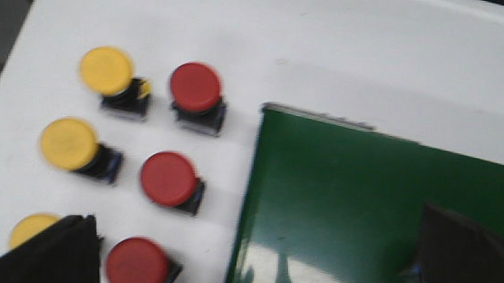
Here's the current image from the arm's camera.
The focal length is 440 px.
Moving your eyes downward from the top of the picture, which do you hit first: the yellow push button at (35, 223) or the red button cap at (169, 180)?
the red button cap
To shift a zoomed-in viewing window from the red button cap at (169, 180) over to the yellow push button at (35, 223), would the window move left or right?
left
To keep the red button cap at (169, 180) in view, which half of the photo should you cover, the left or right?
right
